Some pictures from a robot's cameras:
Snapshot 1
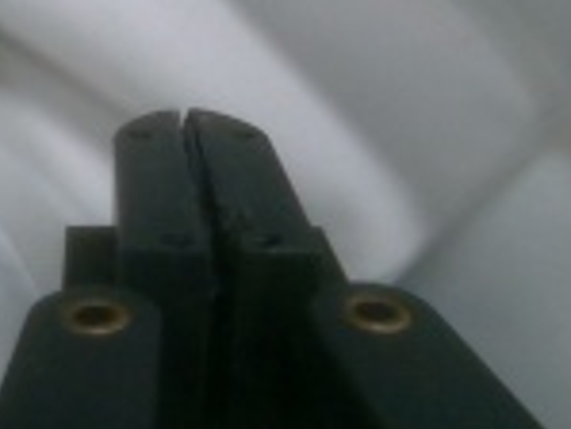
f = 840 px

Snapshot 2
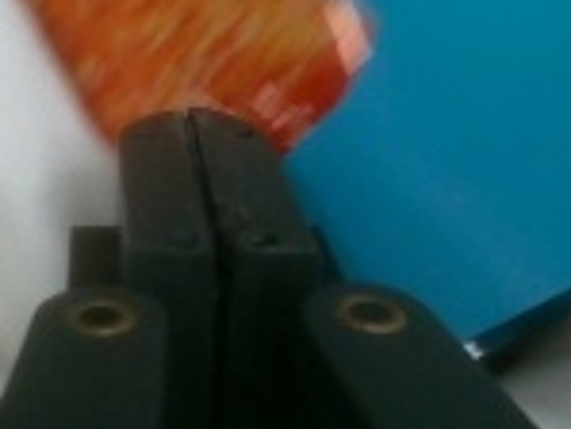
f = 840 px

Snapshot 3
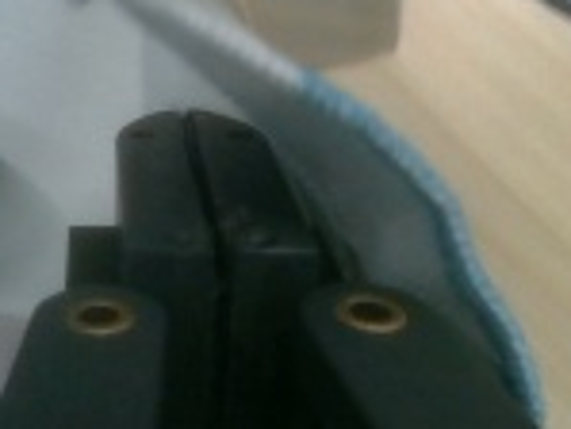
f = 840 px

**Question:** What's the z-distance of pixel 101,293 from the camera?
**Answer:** 7.2 centimetres

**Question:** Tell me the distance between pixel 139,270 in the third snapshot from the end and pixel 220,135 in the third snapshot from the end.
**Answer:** 3.6 centimetres

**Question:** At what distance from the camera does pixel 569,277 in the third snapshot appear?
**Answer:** 23.0 centimetres

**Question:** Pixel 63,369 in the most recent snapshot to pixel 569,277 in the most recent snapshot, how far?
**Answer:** 18.8 centimetres

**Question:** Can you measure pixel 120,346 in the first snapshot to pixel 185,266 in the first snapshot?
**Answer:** 1.3 centimetres

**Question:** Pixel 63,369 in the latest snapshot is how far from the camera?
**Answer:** 6.2 centimetres

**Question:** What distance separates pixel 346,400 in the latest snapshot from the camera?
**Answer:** 6.4 centimetres

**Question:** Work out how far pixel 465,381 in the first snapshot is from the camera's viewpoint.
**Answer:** 6.8 centimetres

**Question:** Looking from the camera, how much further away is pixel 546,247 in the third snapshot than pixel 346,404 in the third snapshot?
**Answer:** 16.7 centimetres

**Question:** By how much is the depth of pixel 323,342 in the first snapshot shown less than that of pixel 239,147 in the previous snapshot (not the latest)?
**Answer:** 2.2 centimetres

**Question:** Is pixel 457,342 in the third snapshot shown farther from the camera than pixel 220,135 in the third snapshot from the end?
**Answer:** no

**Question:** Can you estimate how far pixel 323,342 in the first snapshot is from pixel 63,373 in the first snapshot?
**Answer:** 2.1 centimetres

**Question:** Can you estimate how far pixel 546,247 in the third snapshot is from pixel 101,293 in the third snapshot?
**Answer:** 17.8 centimetres

